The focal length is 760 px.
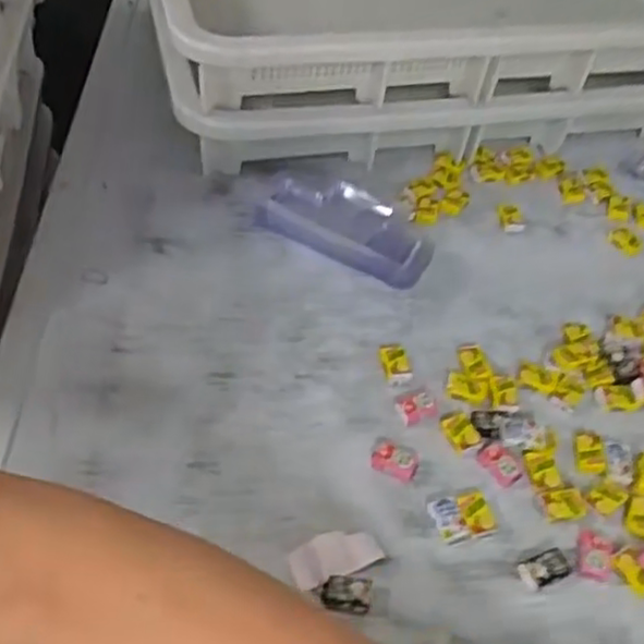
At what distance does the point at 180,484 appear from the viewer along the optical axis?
456 mm

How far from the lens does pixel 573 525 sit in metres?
0.453

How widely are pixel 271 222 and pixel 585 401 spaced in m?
0.267

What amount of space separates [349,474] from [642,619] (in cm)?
18.1

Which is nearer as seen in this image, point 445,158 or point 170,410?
point 170,410

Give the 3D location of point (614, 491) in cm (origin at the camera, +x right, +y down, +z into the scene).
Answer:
(17.9, 10.4, 46.7)

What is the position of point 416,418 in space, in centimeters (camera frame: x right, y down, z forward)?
(6.2, 6.3, 49.7)

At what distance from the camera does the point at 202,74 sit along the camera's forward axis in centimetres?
56.5

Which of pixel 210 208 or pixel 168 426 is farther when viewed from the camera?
pixel 210 208

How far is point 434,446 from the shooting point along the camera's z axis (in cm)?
48.3

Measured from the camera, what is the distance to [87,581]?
0.282m

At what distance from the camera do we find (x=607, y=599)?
42.7 centimetres

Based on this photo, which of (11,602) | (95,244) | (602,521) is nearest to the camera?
(11,602)

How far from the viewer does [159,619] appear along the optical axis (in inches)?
11.26

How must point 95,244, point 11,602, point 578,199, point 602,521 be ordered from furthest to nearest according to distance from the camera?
1. point 578,199
2. point 95,244
3. point 602,521
4. point 11,602

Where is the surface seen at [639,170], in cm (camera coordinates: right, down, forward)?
(28.5, -13.6, 68.3)

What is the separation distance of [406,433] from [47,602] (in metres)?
0.265

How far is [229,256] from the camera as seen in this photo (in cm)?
58.0

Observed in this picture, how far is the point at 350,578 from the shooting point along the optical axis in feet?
1.363

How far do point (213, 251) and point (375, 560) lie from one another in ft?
0.890

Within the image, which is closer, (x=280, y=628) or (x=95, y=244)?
(x=280, y=628)

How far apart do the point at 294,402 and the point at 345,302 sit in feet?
0.318

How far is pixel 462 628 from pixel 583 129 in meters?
0.469
